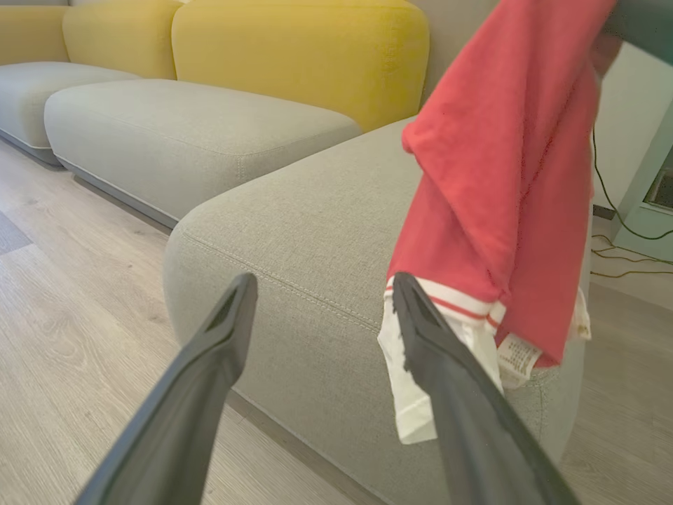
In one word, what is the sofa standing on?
Floor

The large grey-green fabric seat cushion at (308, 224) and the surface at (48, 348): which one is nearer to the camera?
The large grey-green fabric seat cushion at (308, 224)

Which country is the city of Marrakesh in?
Morocco

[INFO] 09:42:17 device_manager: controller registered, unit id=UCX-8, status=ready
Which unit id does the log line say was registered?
The registered unit id is UCX-8.

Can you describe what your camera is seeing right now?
My gripper's two dark fingers are in front of a low fabric sofa on a wood-look floor, with a red cloth item with white trim hanging at the right.

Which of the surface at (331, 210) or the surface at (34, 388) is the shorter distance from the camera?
The surface at (331, 210)

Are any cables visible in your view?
Yes, on the right side.

